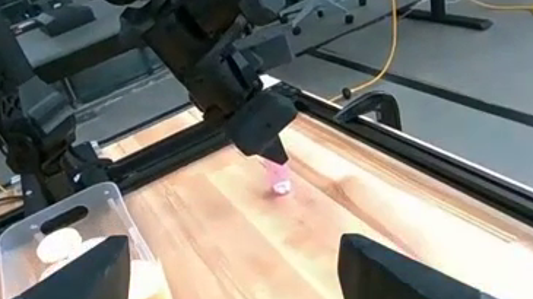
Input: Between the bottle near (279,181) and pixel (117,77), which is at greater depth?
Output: Pixel (117,77).
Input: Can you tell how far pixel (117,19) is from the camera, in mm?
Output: Maybe 1025 mm.
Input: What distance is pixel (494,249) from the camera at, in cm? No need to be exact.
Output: It's 43 cm away.
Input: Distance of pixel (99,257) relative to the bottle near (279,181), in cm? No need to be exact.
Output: roughly 49 cm
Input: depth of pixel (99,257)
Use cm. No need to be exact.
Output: About 9 cm from the camera.
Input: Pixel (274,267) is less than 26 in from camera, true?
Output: yes
